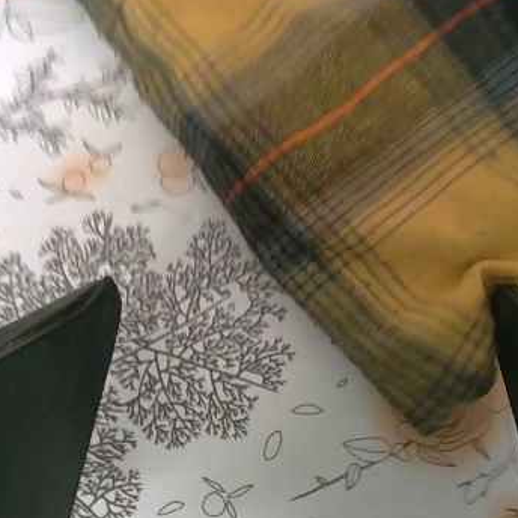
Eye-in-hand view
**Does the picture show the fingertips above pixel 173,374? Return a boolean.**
true

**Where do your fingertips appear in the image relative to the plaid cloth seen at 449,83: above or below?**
below

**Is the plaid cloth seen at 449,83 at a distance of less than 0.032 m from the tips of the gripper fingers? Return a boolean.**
false

